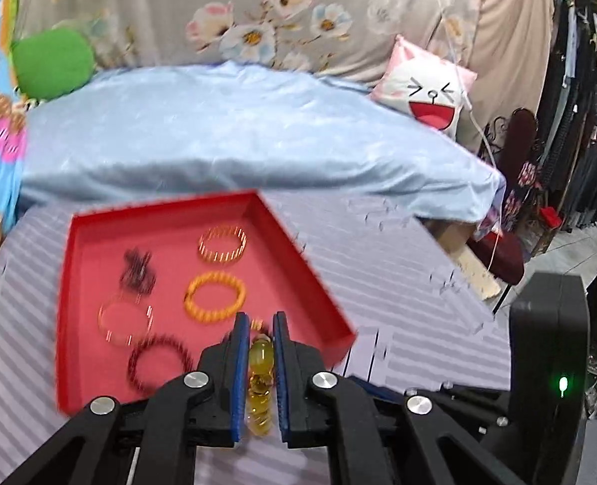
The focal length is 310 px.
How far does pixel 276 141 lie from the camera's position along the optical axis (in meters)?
0.583

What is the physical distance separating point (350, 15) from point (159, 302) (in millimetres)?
1270

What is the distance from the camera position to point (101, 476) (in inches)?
1.53

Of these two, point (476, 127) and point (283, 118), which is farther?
point (476, 127)

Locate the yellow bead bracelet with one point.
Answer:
[260, 381]

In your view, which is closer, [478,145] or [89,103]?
[89,103]

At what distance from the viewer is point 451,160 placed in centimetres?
76.4

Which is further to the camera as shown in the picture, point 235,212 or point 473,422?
point 235,212

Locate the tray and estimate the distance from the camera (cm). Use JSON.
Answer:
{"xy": [65, 296], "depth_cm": 22.1}

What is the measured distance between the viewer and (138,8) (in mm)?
748

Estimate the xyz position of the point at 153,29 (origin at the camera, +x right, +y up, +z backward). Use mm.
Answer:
(-507, 793, -837)

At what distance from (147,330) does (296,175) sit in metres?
0.370

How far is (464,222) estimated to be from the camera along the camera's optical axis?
66.8 centimetres

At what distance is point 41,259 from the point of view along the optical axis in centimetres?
28.5

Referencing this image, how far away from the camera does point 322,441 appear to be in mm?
65

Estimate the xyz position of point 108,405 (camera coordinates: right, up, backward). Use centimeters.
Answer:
(-4.5, -4.1, -5.7)

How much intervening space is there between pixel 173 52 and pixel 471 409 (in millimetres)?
1285

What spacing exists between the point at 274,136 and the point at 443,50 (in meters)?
1.028

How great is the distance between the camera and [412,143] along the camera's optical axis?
2.609 feet
